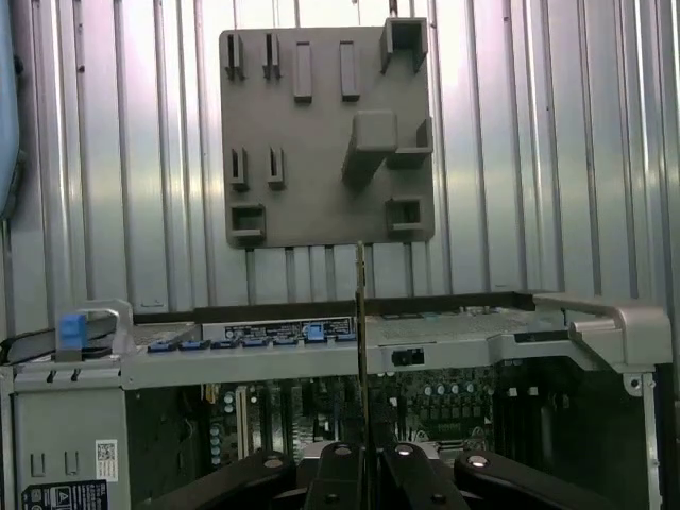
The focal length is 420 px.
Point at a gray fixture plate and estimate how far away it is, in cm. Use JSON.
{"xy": [315, 209], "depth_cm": 41.7}
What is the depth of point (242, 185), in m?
0.40
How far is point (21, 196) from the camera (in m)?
0.41
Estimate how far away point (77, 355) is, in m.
0.25
